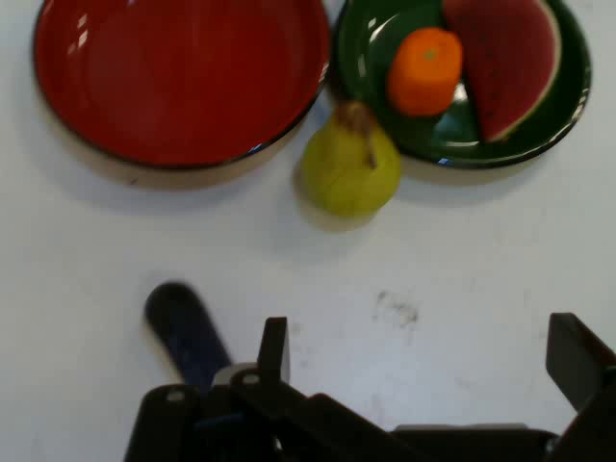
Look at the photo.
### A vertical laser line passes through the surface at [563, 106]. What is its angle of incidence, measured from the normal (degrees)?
35

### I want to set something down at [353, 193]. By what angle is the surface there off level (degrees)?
60

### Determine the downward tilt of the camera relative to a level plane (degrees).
69

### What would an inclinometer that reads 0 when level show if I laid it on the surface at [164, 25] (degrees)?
3

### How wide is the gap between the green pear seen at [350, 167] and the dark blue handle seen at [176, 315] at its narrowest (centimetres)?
11.1

